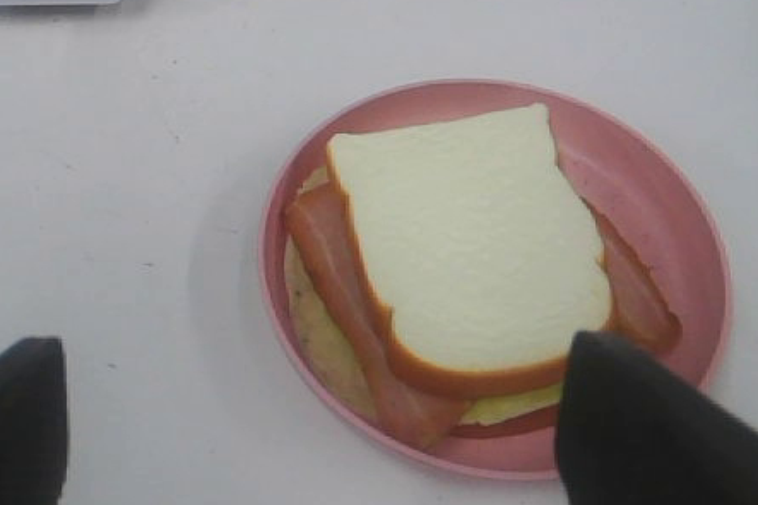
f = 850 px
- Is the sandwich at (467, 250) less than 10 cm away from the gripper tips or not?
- no
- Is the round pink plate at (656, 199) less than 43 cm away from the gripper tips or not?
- yes
